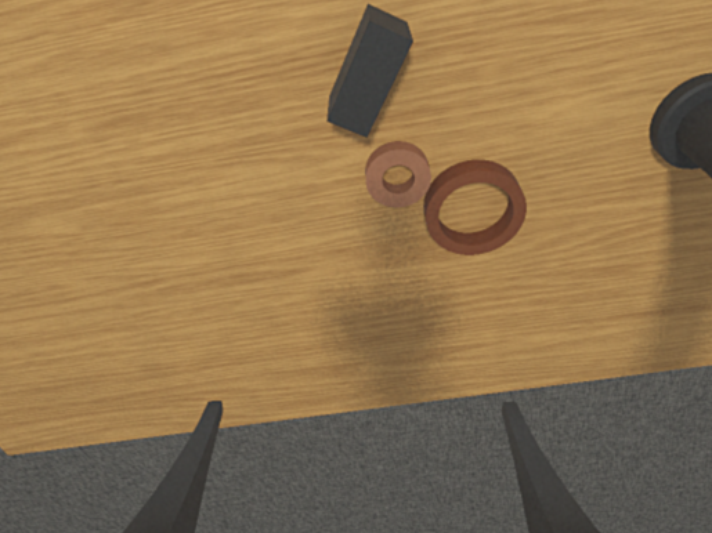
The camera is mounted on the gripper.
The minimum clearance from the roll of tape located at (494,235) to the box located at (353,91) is 3.9 in.
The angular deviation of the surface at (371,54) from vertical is 90°.
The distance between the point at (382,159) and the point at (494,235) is 5.9 in.
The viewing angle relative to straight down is 38°.
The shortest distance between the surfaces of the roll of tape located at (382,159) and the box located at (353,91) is 1.5 in.
